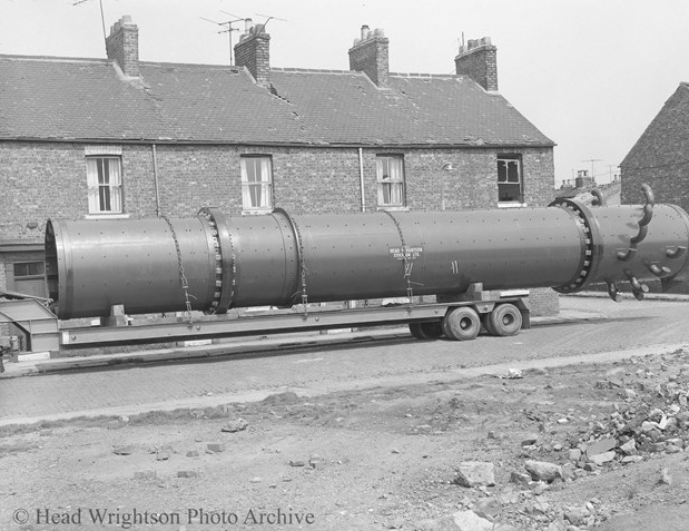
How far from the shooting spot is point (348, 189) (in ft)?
79.3

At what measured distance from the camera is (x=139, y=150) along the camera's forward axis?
21.7m

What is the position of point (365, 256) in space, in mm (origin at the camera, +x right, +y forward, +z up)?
(459, 18330, 193)

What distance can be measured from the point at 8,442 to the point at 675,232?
16772 mm

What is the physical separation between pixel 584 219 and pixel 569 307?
32.7ft

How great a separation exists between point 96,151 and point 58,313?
6.11 m

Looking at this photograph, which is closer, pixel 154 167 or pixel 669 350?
pixel 669 350

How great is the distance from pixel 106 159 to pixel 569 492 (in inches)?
677

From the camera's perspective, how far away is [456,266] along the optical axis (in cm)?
1918

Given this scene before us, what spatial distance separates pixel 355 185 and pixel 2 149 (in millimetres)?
9425

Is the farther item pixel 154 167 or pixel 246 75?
pixel 246 75

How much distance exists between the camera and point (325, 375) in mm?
14976

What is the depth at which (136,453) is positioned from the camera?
361 inches

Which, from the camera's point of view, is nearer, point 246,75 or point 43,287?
point 43,287

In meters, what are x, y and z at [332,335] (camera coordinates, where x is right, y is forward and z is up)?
(-0.33, 22.51, -1.87)

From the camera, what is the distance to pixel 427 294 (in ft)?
63.6

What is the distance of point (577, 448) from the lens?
8287 mm

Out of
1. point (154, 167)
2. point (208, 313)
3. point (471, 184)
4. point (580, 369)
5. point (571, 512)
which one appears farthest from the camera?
point (471, 184)

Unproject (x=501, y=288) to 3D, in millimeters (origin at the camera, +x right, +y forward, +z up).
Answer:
(3738, 20115, -557)

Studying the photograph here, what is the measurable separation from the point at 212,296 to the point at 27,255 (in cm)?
584

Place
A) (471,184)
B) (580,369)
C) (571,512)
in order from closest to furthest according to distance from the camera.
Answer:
(571,512) → (580,369) → (471,184)

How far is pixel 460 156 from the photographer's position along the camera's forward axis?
2571 cm

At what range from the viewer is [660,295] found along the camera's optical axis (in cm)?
3349
